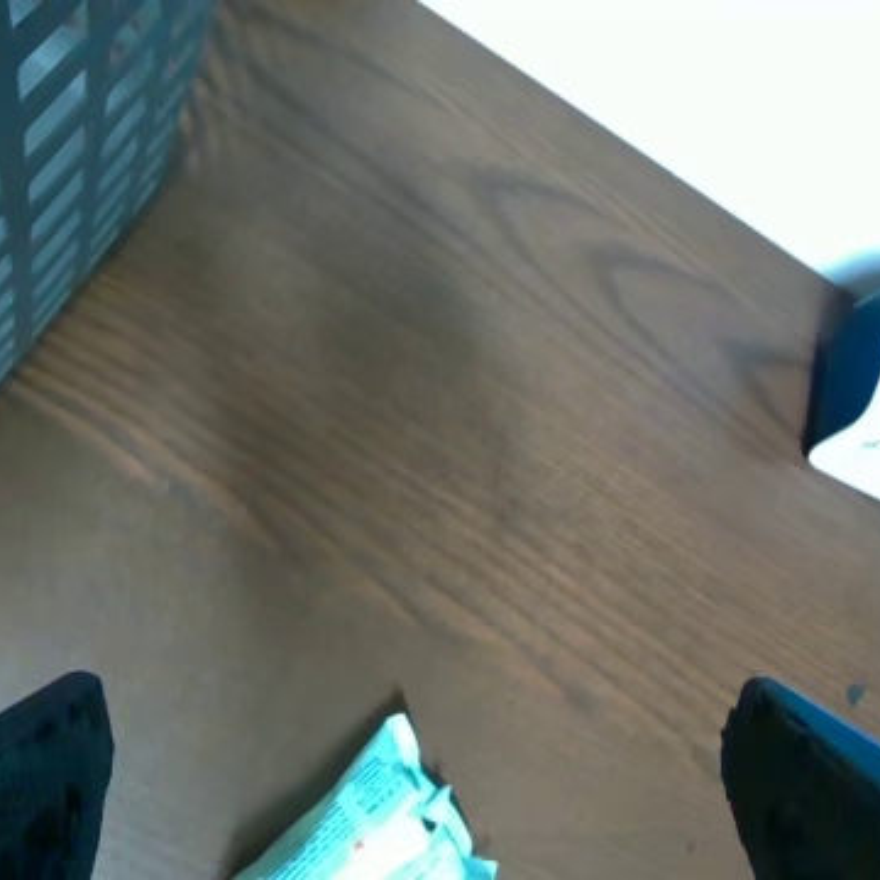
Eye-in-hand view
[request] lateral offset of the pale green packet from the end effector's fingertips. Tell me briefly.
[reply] 0.010m to the left, approximately.
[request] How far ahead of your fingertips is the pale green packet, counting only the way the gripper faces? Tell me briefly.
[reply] Roughly 0.153m.
